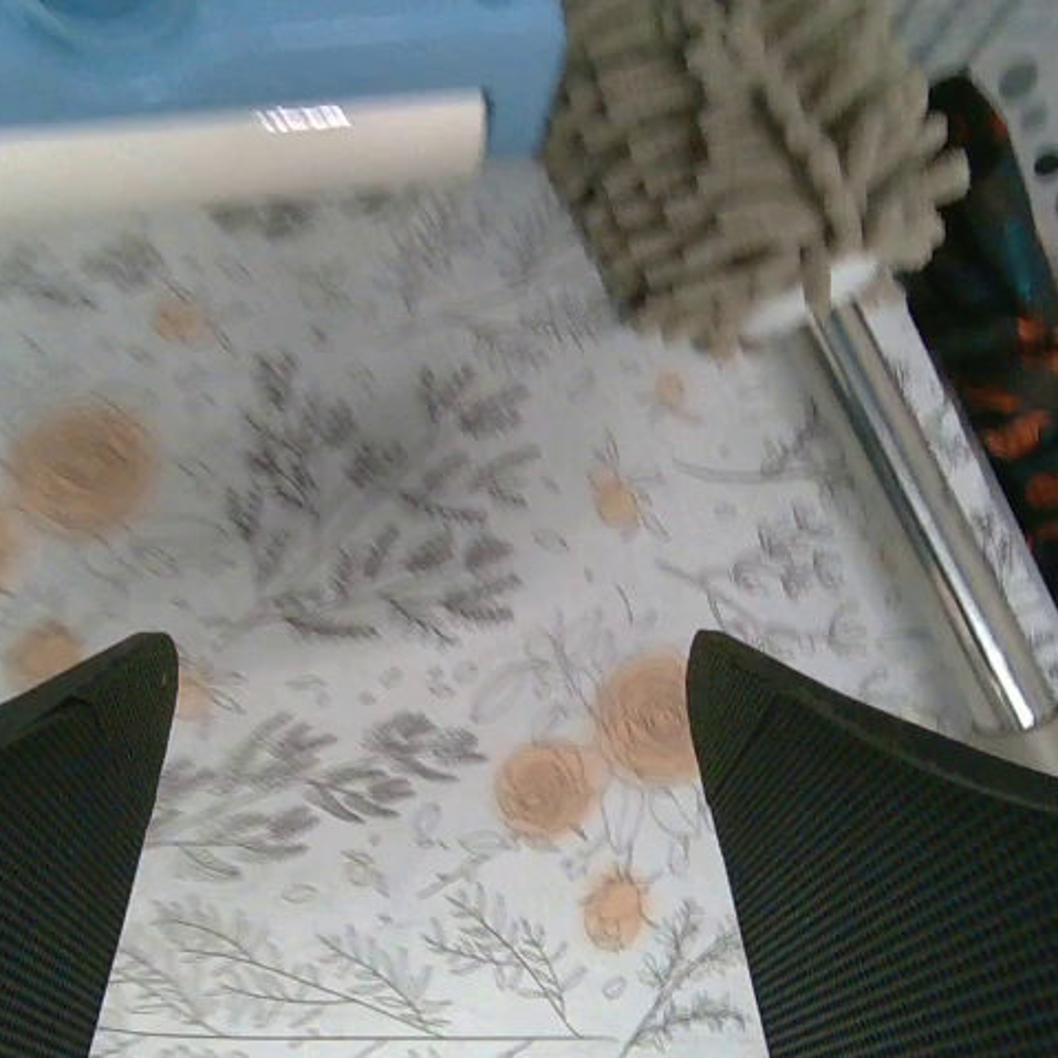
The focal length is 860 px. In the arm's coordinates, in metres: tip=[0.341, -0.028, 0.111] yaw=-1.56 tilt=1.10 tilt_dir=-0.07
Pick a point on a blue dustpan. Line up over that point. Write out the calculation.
Blue dustpan: pixel (120, 67)
Going straight down, the gripper lands at: (379, 680)
Error right in the picture ≈ -0.070 m
Error up in the picture ≈ 0.144 m
Picture right, in the arm's axes = (cos(yaw), sin(yaw)) = (cos(-1.56), sin(-1.56)) = (0.011, -1.000)
Picture up, in the arm's axes = (-sin(yaw), cos(yaw)) = (1.000, 0.011)
Move = error right × picture right + error up × picture up = -0.070 × (0.011, -1.000) + 0.144 × (1.000, 0.011) = (0.143, 0.072) m
New position = tip + move = (0.341, -0.028) + (0.143, 0.072) = (0.484, 0.044) m
Length of the move = √(0.143² + 0.072²) = 0.160 m
Lined up before the move (within 0.02 m)? 0.160 ≥ 0.02, so no
